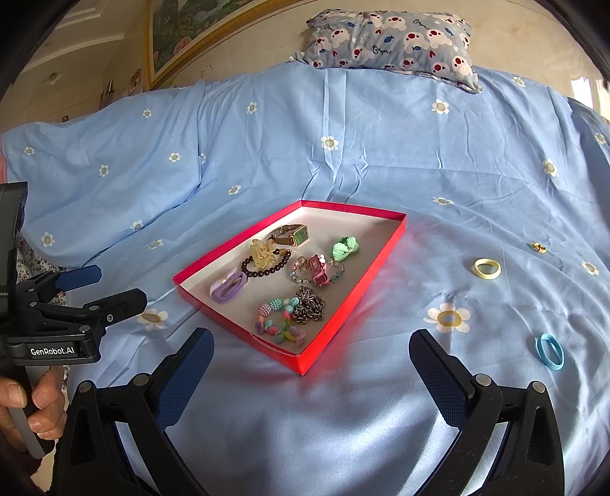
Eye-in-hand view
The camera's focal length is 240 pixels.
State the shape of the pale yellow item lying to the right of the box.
It is a round ring.
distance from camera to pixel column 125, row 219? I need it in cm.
Somewhere near 56.4cm.
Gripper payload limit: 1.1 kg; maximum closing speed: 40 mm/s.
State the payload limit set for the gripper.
The gripper payload limit is 1.1 kg.
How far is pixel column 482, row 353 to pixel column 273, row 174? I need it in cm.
roughly 63.8cm
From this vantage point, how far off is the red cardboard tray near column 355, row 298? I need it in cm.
I'd say 21.6cm.
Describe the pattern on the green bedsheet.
The bedsheet is blue, not green, and has a pattern of white flowers with yellow centers.
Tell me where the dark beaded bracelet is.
In the red-rimmed box
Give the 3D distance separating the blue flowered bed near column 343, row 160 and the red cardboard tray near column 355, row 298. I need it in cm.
Roughly 44.5cm.
